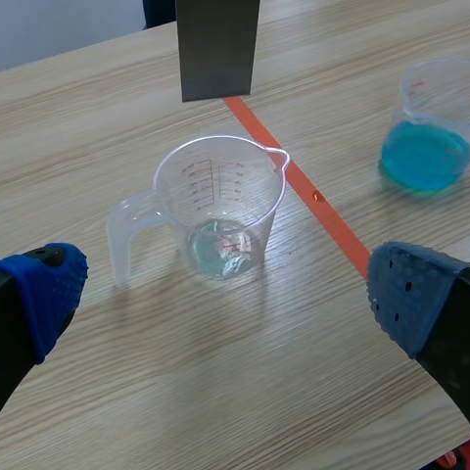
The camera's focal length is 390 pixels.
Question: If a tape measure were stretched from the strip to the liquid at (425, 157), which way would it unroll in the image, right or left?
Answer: right

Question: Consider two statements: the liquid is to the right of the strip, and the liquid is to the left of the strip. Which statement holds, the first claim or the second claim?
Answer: the first claim

